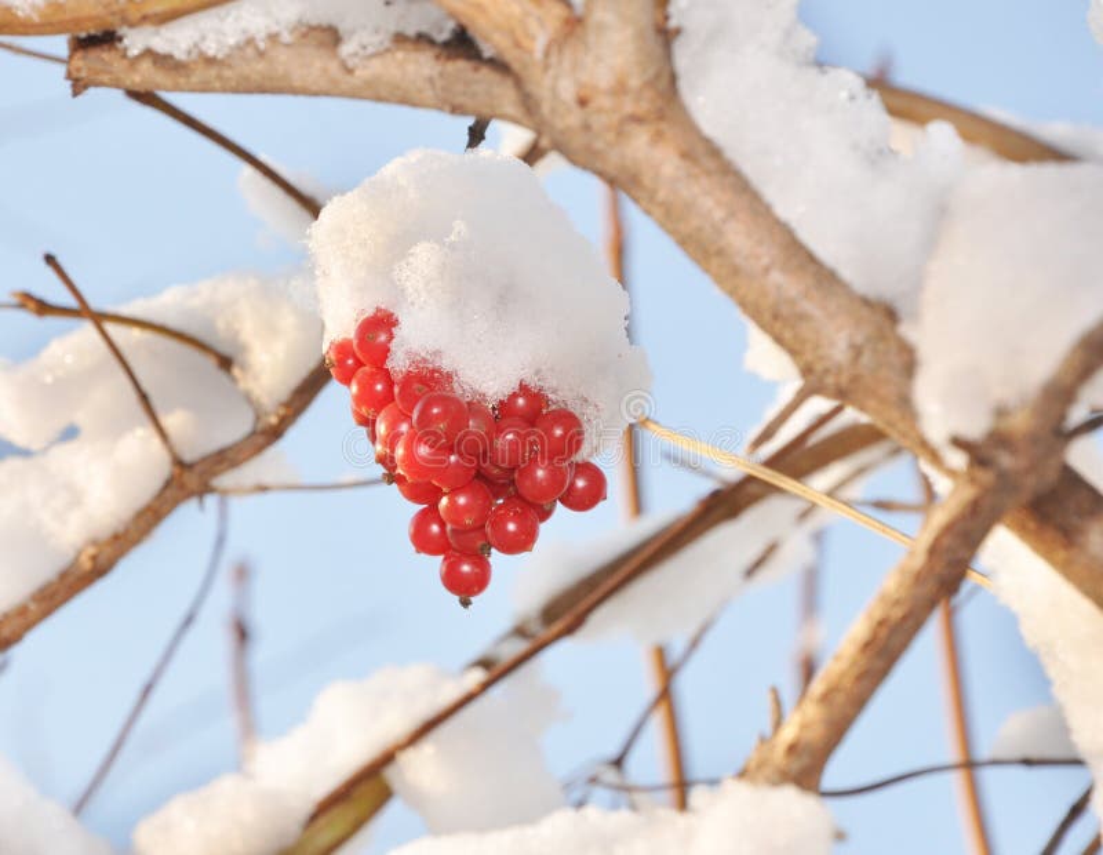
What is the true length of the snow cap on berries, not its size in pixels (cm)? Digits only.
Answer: 5.9
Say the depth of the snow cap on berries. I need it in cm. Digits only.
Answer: 26.3
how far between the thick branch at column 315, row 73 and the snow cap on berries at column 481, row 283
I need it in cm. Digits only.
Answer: 4.2
